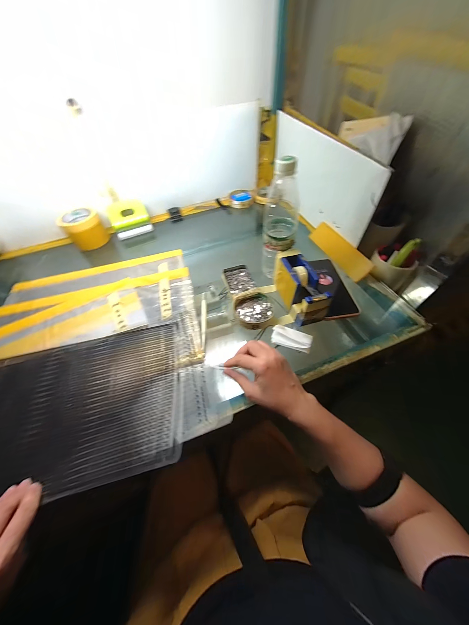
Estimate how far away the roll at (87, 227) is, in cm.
60.9
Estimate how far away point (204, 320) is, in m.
0.42
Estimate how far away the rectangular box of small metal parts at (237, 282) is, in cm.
47.4
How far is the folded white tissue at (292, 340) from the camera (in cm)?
38.1
